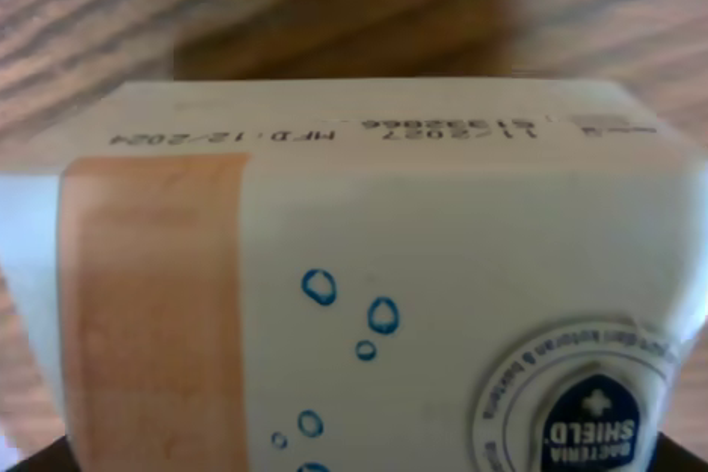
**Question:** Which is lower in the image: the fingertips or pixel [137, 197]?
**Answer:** The fingertips are lower in the image.

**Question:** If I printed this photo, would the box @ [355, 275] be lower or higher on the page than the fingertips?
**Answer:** The box @ [355, 275] is higher in the photo.

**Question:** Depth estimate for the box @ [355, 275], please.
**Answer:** That's 53 millimetres.

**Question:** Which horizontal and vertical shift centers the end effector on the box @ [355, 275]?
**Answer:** Correction is 0 millimetres left and 41 millimetres up.

